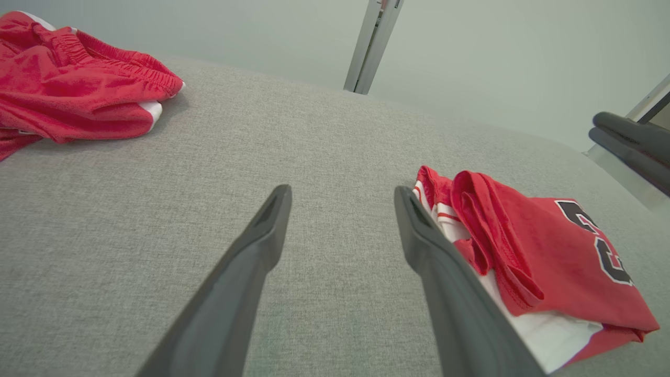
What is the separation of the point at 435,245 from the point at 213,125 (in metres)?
0.249

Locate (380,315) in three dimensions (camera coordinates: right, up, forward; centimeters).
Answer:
(3.2, -9.4, 17.5)

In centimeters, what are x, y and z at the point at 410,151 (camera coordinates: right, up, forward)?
(9.6, 3.6, 31.8)

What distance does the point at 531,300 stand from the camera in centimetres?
17.1

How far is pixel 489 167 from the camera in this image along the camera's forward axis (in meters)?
0.345

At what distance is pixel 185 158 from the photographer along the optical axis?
0.717 ft

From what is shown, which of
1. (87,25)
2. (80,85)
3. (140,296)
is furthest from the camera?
(87,25)

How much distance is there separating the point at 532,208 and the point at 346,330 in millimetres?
192

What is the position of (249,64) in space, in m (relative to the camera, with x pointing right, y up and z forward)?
(-0.217, 0.298, 0.651)

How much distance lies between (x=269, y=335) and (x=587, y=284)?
0.262m

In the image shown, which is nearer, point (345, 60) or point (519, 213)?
point (519, 213)

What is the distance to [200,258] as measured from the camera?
16.8 cm

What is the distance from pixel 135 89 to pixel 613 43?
113.3 cm

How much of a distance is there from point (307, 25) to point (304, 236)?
579mm

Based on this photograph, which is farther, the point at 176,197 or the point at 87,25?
the point at 87,25

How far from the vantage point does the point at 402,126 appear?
36.4 centimetres

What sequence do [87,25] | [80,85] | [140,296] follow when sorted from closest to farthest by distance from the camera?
[140,296]
[80,85]
[87,25]

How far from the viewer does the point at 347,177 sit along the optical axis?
0.832 feet

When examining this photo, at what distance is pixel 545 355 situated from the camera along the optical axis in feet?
0.565

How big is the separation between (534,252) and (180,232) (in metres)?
0.280

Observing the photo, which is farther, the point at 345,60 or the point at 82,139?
the point at 345,60

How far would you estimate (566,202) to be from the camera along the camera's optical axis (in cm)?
26.8

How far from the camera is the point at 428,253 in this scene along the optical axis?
7.4cm
